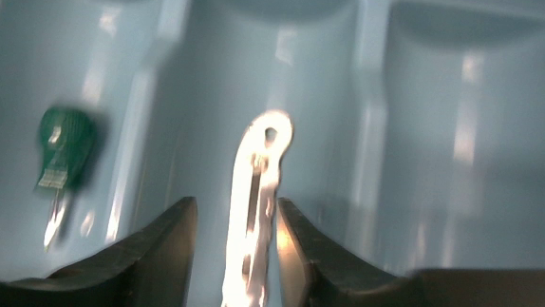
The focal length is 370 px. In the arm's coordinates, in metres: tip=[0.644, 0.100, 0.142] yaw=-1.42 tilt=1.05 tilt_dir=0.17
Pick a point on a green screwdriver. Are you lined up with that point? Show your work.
Green screwdriver: at (63, 148)
Where the gripper would land if it went straight down: (244, 215)
Error right in the image ≈ -0.117 m
Error up in the image ≈ 0.041 m
Image right, in the arm's axes = (cos(yaw), sin(yaw)) = (cos(-1.42), sin(-1.42)) = (0.150, -0.989)
Image up, in the arm's axes = (-sin(yaw), cos(yaw)) = (0.989, 0.150)
Move = error right × image right + error up × image up = -0.117 × (0.150, -0.989) + 0.041 × (0.989, 0.150) = (0.023, 0.122) m
Goal = tip + move = (0.644, 0.100) + (0.023, 0.122) = (0.667, 0.222) m
Distance to move = √(0.023² + 0.122²) = 0.124 m
Lined up (within 0.02 m)? 0.124 ≥ 0.02, so no
